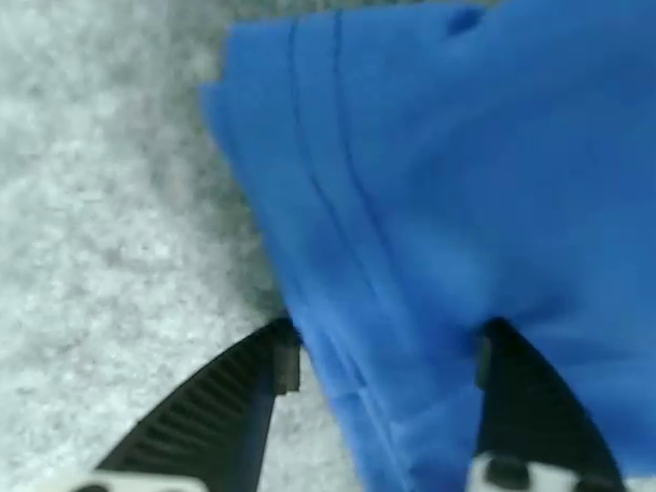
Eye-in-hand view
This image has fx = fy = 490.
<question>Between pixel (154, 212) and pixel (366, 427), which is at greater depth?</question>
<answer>pixel (366, 427)</answer>
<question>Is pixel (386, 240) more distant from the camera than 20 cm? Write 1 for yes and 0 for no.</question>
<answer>0</answer>
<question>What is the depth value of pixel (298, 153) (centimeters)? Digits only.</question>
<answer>8.5</answer>
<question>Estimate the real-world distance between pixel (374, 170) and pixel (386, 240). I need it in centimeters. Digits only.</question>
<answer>1.7</answer>
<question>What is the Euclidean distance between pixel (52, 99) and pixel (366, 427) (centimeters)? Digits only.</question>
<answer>10.1</answer>
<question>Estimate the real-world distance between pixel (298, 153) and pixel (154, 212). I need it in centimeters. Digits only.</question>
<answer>3.3</answer>
